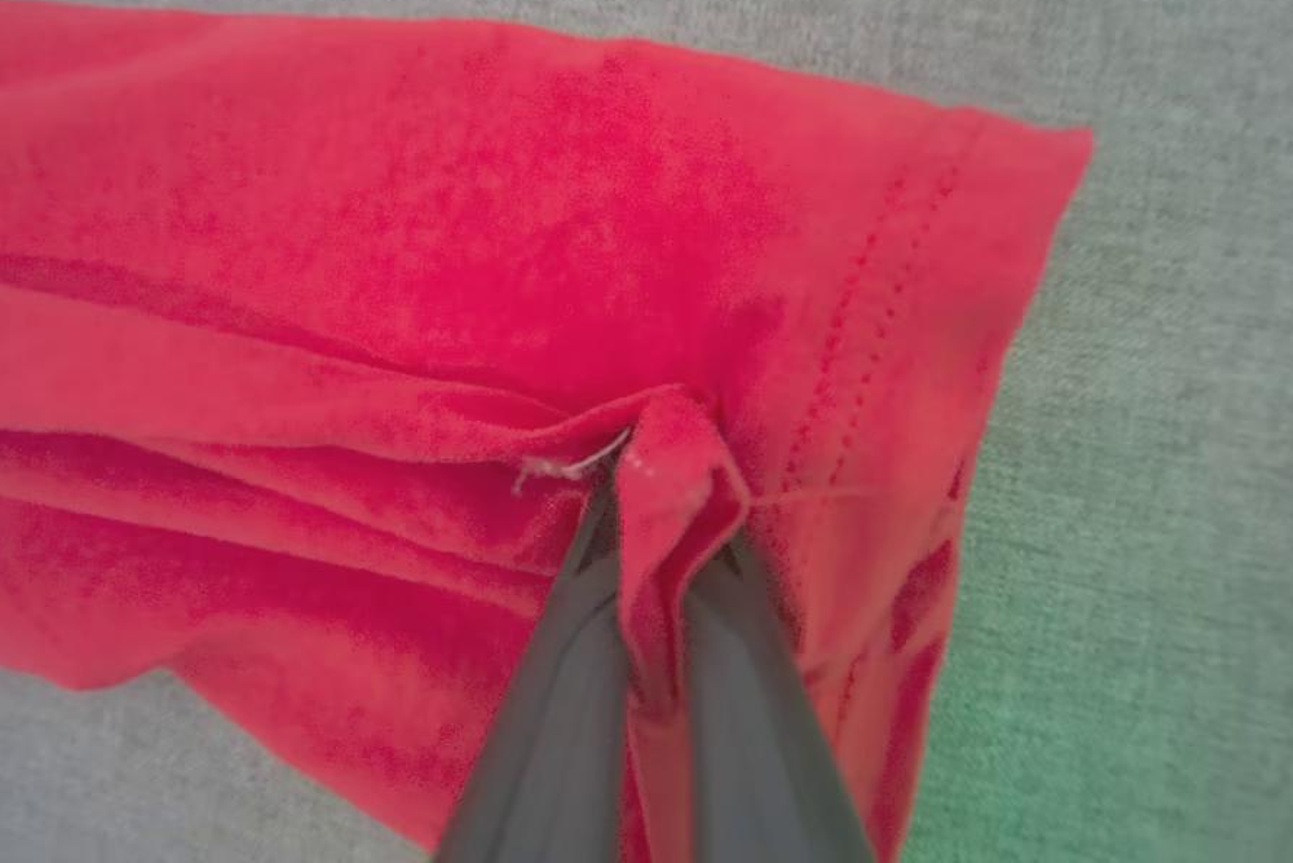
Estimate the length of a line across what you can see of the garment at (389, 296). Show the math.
Physical size ≈ 11.8 cm
Edge pixels: (356, 804), (408, 21)
Size in pixels = √((408 − 356)² + (804 − 21)²) = 785 px
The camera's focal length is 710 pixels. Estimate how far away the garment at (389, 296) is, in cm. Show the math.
Distance from the camera = focal length × physical size / size in pixels = 710 × 11.8 / 785 = 10.7 cm
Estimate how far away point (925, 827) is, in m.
0.095
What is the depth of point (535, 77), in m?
0.103
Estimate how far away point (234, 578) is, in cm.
10.9
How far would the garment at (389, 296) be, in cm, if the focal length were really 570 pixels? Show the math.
Distance from the camera = focal length × physical size / size in pixels = 570 × 11.8 / 785 = 8.6 cm
